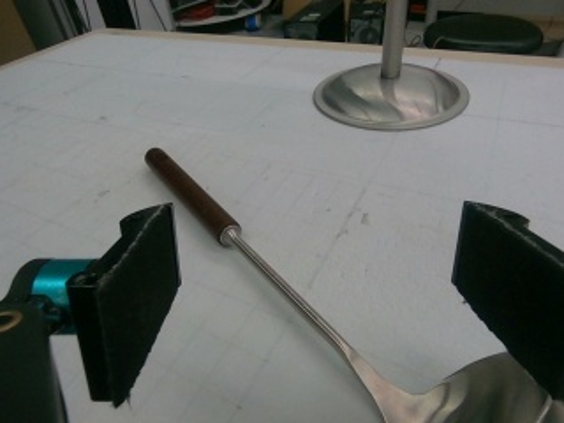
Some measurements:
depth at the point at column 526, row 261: 7.6 cm
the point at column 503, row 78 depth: 38.4 cm
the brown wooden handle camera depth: 25.8 cm
